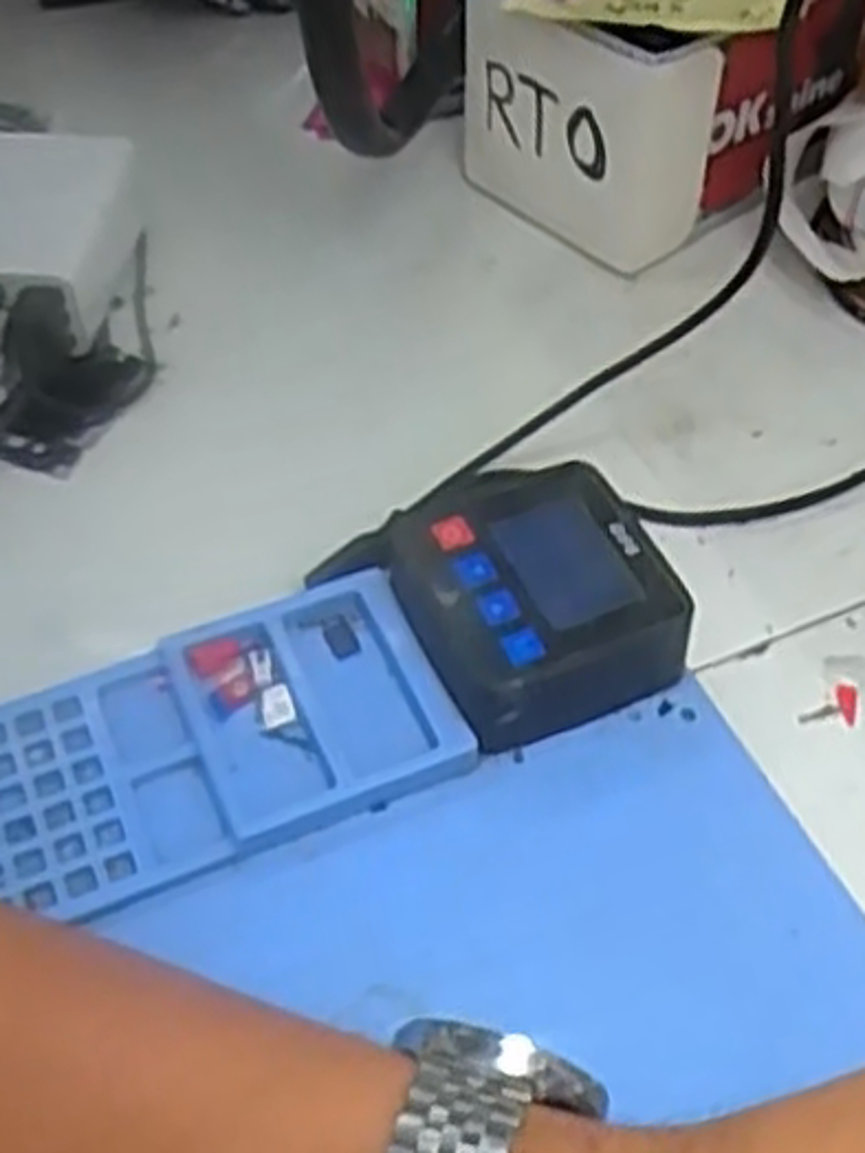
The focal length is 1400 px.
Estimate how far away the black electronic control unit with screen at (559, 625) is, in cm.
41.0
